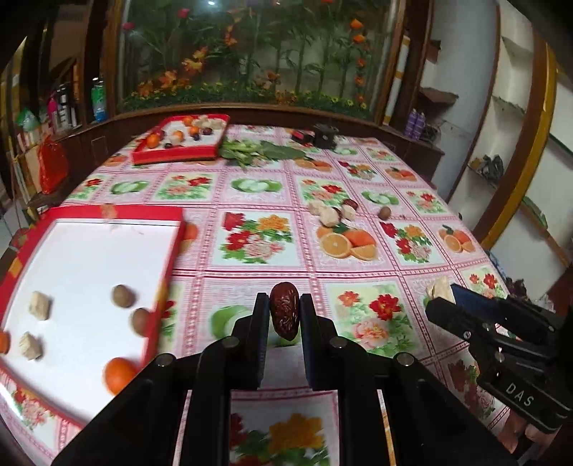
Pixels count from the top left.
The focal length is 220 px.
farther object (the point at column 438, row 113 | the point at column 447, row 256):
point at column 438, row 113
distance from camera to the point at column 119, row 144 (centimeters):
90
the point at column 220, row 334 range from camera (centimeters):
15
point-to-point distance the point at column 307, row 273–the point at column 220, row 334 (centimeters):
10
the point at column 307, row 273 camera depth (centimeters):
21
the point at column 128, row 115-the point at column 319, row 157 closer to camera:
point at column 319, row 157
spatial distance the point at column 438, row 113 to the point at column 119, row 144 (centimeters):
203
